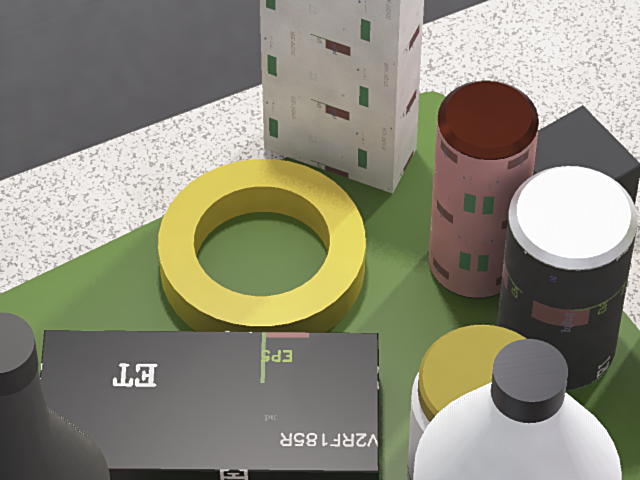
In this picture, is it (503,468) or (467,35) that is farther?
(467,35)

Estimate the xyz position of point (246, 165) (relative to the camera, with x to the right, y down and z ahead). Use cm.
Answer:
(-4.2, -4.2, 142.1)

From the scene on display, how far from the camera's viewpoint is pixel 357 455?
1292mm

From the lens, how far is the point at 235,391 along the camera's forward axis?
131.5 cm

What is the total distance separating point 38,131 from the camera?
1.935 m

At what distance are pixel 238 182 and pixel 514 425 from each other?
17.39 inches

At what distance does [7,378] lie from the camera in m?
1.012

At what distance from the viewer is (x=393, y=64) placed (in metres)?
1.347

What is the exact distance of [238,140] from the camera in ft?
4.798

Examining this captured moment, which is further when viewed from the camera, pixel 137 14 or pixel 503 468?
pixel 137 14

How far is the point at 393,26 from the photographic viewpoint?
1322 mm

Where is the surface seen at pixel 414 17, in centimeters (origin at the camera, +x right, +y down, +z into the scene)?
(5.1, -12.0, 134.5)

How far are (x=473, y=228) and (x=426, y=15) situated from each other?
28.80 inches

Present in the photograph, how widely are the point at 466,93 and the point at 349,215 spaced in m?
0.125

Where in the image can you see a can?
[478, 182]

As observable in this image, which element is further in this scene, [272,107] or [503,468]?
[272,107]

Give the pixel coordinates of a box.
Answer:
[220, 402]

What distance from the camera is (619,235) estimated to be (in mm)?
1270

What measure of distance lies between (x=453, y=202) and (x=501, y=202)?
1.03 inches
